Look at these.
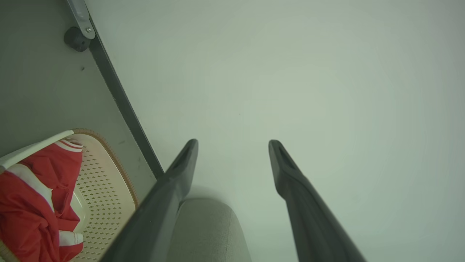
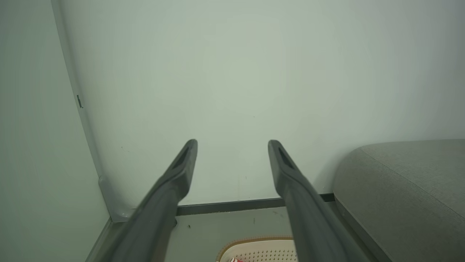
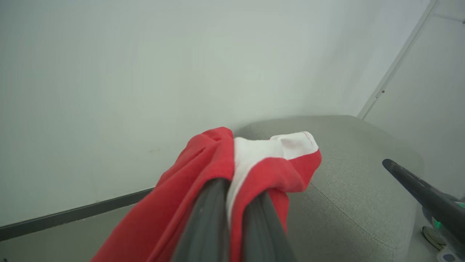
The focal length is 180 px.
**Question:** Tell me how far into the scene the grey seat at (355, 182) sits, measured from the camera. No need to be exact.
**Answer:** 46cm

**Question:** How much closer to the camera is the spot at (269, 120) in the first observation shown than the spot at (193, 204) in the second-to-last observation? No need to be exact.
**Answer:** 13cm

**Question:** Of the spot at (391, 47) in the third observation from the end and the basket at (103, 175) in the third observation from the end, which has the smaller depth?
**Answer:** the basket at (103, 175) in the third observation from the end

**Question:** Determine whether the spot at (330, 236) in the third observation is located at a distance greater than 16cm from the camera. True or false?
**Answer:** true

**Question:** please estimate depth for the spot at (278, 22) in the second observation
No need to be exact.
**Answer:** 50cm

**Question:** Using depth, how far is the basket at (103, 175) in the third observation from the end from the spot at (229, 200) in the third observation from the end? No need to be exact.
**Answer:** 44cm

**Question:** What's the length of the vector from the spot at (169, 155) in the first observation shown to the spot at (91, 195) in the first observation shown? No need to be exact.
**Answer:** 29cm

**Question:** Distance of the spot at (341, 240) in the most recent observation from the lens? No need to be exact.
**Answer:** 38cm

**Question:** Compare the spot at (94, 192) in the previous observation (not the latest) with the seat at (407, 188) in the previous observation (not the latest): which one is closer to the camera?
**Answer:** the seat at (407, 188) in the previous observation (not the latest)

